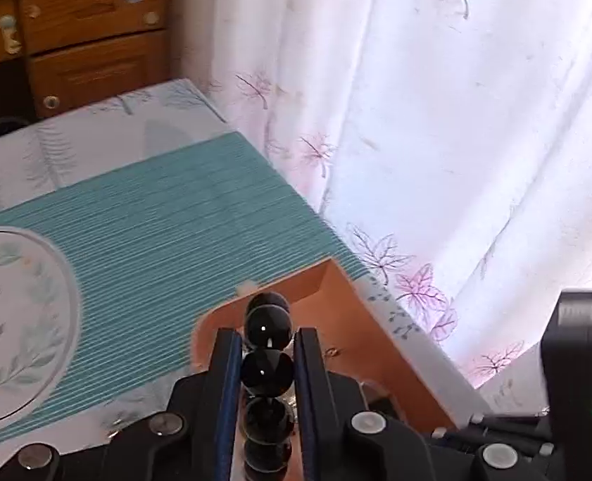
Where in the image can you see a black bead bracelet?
[267, 378]

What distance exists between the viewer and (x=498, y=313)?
405mm

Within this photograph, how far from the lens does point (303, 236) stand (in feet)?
1.343

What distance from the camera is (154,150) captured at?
0.455m

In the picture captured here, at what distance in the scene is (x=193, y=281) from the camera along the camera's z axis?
0.359m

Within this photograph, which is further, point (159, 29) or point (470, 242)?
point (159, 29)

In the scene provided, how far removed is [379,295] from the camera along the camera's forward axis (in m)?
0.380

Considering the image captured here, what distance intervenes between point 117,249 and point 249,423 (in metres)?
0.290

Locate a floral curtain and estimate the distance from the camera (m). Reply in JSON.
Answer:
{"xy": [491, 25], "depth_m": 0.324}

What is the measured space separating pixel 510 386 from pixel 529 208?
0.168m

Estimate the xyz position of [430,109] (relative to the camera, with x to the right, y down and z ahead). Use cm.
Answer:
(13.6, -13.0, 40.6)

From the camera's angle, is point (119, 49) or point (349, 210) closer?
point (349, 210)

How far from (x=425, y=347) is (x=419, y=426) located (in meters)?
0.072

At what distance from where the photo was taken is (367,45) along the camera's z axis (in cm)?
41.2

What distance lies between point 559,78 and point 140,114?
46.4cm

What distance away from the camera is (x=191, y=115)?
0.505 metres

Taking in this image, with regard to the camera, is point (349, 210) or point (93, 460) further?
point (349, 210)

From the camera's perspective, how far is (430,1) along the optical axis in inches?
13.32

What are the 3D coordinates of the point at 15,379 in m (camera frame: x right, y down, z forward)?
(-0.214, 0.111, 0.271)
